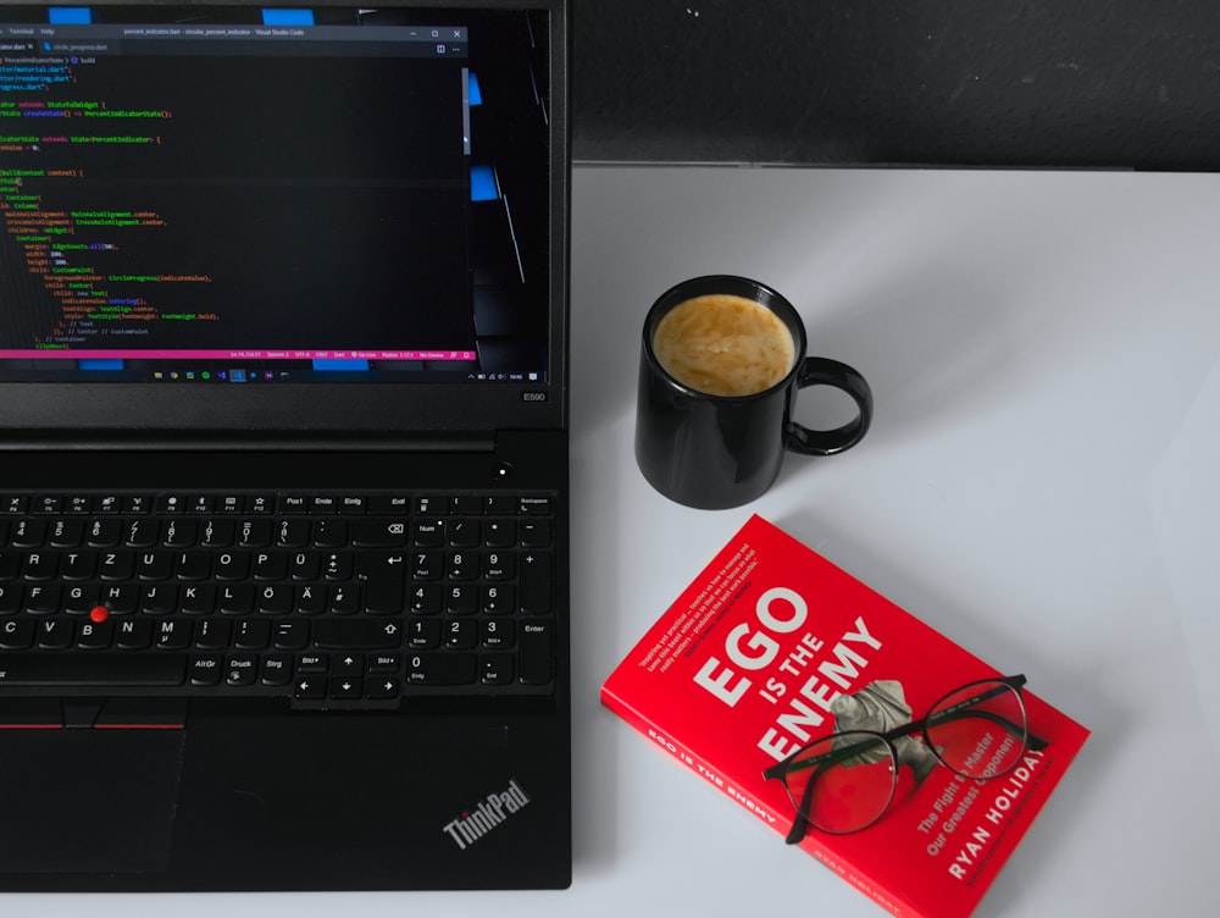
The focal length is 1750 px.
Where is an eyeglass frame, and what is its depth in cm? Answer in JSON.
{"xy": [889, 742], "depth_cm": 83.7}
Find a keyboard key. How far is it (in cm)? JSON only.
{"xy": [356, 635], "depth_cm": 87.1}
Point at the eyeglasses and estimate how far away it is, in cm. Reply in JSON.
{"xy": [875, 758], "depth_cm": 83.7}
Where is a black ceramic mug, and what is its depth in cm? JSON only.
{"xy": [736, 410], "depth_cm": 86.5}
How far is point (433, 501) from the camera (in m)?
0.915
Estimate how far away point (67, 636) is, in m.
0.873
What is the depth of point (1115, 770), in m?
0.858
